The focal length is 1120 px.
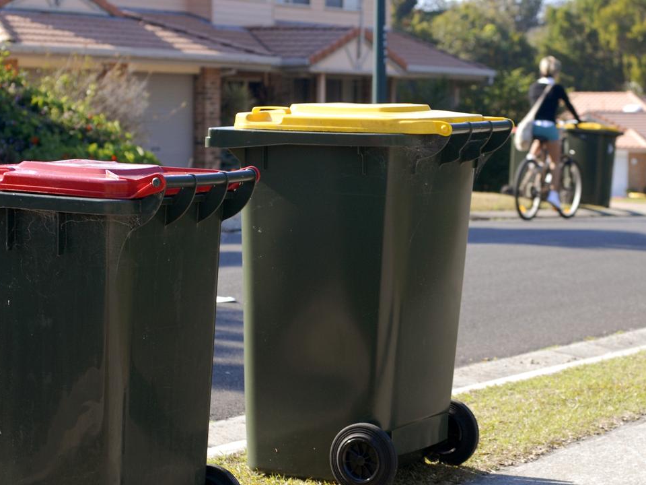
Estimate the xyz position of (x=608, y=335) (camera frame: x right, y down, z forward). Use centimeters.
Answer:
(206, 67, 805)

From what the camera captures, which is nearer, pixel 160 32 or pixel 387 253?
pixel 387 253

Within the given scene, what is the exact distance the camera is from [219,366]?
263 inches

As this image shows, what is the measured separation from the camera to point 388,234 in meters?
4.17

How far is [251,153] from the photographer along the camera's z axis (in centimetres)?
433

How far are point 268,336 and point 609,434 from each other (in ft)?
6.03

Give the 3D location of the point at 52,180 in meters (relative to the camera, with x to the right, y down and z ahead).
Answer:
(-0.82, -0.19, 3.41)

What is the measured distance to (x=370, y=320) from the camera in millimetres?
4189

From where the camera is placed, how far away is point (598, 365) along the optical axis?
6659mm

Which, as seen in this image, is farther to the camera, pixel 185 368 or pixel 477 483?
pixel 477 483

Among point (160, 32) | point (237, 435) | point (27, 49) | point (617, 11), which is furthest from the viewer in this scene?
point (617, 11)

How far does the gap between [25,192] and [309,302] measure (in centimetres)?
125

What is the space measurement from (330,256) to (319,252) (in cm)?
4

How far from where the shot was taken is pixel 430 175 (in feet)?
14.1

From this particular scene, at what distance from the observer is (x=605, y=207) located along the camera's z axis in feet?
59.6

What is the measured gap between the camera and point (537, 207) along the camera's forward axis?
48.8 ft

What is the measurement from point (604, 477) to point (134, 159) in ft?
38.4

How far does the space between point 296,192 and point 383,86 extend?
478 inches

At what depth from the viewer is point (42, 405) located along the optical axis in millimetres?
3436

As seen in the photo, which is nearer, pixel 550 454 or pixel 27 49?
pixel 550 454

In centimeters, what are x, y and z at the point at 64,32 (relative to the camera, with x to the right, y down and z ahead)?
(-473, -383, 2063)

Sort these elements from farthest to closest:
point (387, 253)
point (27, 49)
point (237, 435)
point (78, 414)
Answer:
1. point (27, 49)
2. point (237, 435)
3. point (387, 253)
4. point (78, 414)

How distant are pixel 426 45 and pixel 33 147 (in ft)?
59.7
